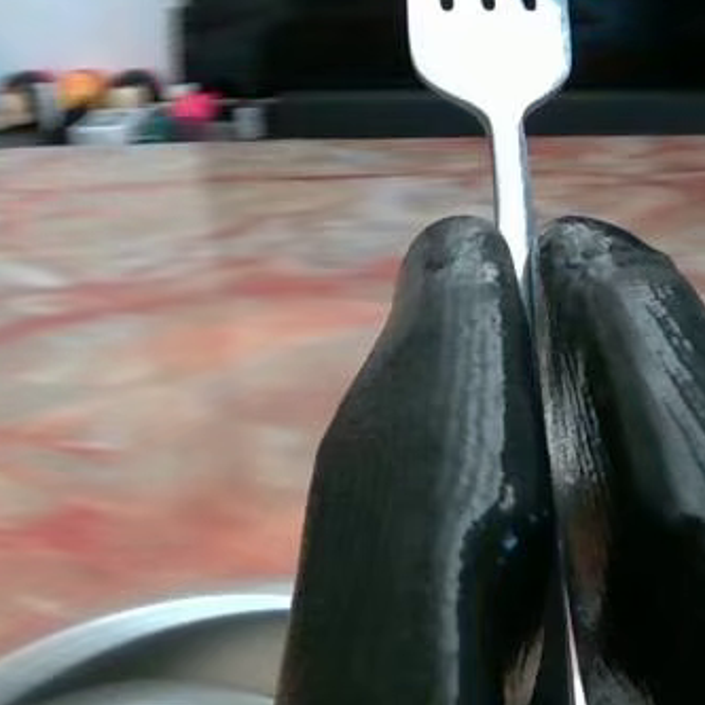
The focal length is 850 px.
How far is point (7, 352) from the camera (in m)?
0.435
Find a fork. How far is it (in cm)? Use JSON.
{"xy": [498, 60], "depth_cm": 11.6}
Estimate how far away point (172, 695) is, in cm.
18.1
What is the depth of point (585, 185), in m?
0.687
